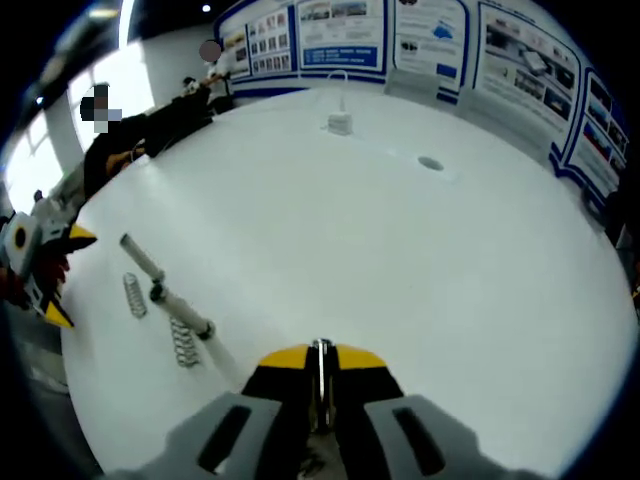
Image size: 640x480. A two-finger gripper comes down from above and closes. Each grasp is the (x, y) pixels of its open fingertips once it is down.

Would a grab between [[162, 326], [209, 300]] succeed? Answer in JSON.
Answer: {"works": true}

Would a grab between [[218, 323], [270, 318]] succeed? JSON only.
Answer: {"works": false, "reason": "misses"}

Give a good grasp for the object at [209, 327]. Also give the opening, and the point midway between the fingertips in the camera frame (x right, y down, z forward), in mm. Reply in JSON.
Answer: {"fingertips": [[167, 315], [205, 315]], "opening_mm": 31, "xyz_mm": [-85, 42, 104]}

